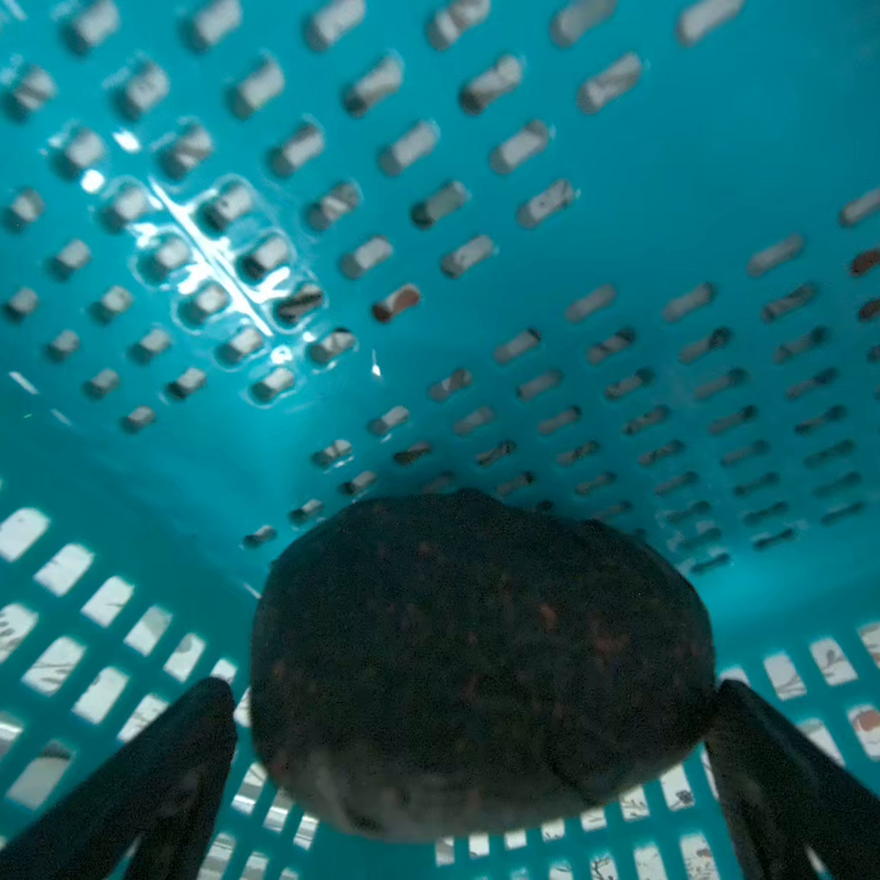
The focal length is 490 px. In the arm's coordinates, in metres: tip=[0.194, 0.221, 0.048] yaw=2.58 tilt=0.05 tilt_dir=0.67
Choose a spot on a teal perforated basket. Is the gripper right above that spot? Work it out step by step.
Teal perforated basket: pixel (739, 279)
Where the gripper would land: (474, 714)
Offset right in the picture: about 0.048 m
Offset up in the picture: about 0.069 m
Picture right, in the arm's axes = (cos(yaw), sin(yaw)) = (cos(2.58), sin(2.58)) = (-0.846, 0.533)
Picture up, in the arm's axes = (-sin(yaw), cos(yaw)) = (-0.533, -0.846)
Move = offset right * picture right + offset up * picture up = 0.048 * (-0.846, 0.533) + 0.069 * (-0.533, -0.846) = (-0.077, -0.033) m
Target = tip + move = (0.194, 0.221) + (-0.077, -0.033) = (0.117, 0.188) m
Distance to move = sqrt((-0.077)^2 + (-0.033)^2) = 0.084 m
Lined up (within 0.02 m)? 0.084 >= 0.02, so no
